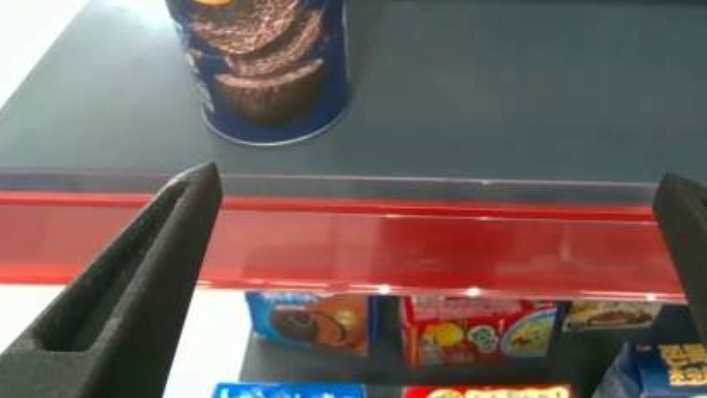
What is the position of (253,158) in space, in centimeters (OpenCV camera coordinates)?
(-4.0, -1.6, 23.0)

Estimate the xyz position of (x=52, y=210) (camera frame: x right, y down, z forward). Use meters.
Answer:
(-0.121, 0.005, 0.232)

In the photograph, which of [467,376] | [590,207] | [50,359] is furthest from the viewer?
[467,376]

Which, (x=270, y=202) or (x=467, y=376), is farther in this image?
(x=467, y=376)

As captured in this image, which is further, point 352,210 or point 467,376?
point 467,376

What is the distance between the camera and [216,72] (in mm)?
216

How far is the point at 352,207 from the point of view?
0.21m

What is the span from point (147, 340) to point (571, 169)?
0.560ft

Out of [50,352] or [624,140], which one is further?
[624,140]

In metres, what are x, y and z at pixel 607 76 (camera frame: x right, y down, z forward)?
(0.117, -0.057, 0.251)

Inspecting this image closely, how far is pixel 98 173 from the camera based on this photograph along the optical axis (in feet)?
0.76

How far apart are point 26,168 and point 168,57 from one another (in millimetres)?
88

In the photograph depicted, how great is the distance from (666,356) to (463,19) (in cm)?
30.5

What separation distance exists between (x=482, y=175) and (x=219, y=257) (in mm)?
110

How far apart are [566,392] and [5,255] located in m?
0.42

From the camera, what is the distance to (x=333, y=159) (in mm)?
224

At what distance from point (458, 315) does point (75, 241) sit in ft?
1.20

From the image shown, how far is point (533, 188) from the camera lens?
0.685 ft

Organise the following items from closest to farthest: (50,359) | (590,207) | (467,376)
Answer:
(50,359)
(590,207)
(467,376)

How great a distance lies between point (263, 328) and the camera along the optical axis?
0.60 m

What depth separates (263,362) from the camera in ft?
1.95

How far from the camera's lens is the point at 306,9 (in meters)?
0.20

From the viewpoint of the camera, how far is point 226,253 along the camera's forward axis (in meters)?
0.23
